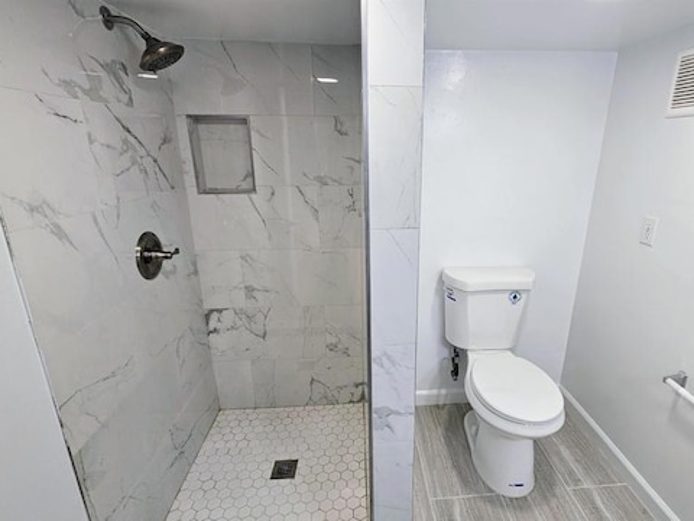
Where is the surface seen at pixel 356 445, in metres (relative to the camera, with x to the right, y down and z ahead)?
(0.06, 0.94, 1.87)

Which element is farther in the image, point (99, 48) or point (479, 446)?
point (479, 446)

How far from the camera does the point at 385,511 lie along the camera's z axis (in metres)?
1.33

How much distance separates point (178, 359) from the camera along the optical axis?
171 centimetres

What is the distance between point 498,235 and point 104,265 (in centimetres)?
165

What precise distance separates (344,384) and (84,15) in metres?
1.90

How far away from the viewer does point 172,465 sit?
163 centimetres

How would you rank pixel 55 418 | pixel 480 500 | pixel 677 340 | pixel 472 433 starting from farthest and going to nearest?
1. pixel 472 433
2. pixel 480 500
3. pixel 677 340
4. pixel 55 418

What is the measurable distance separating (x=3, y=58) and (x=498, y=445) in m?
1.98

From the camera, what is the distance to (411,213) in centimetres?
102

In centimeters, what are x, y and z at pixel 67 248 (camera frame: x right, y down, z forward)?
(-77, -3, 110)

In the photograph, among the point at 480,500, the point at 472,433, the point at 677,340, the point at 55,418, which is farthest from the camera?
the point at 472,433

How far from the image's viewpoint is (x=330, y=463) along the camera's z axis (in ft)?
5.82

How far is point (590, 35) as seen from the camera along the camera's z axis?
4.43 feet

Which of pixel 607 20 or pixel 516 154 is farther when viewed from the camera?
pixel 516 154

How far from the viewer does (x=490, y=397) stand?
143 cm

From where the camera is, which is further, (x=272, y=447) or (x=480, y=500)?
(x=272, y=447)

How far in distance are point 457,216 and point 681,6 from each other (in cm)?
107

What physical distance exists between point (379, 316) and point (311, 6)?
1.06m

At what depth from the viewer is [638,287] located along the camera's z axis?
56.0 inches

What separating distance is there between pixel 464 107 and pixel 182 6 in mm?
1172

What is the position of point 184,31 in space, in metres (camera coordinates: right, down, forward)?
(-0.64, -0.92, 1.54)

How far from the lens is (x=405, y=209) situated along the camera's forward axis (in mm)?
1021
